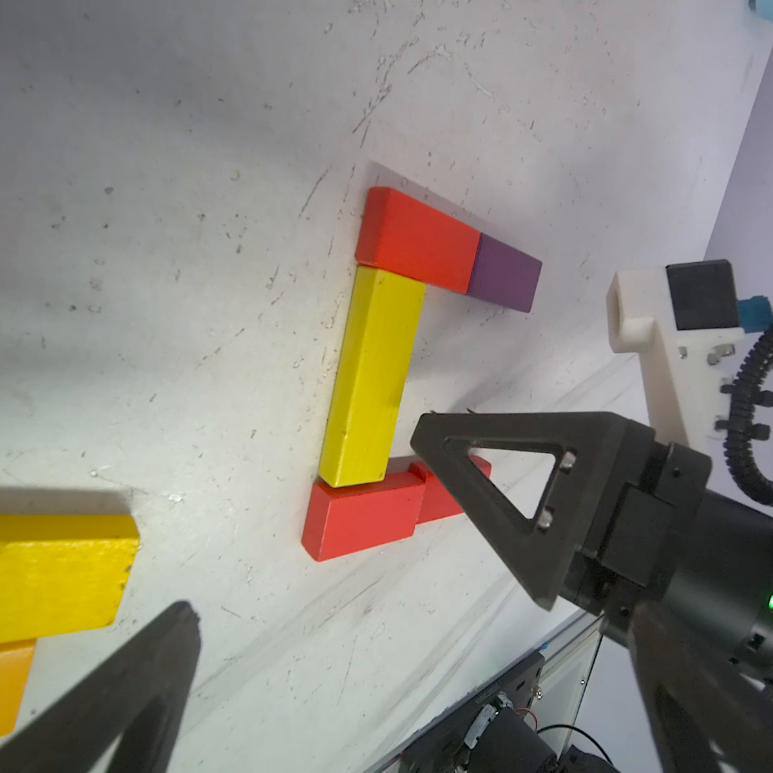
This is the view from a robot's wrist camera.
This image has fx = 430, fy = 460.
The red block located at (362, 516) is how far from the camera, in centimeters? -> About 20.4 cm
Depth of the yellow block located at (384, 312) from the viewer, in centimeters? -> About 18.2 cm
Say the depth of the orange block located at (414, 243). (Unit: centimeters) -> About 18.3 cm
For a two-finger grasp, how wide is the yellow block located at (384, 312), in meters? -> About 0.031 m
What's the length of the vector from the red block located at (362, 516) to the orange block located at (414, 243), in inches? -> About 4.7 in
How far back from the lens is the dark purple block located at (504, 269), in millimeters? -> About 230 mm
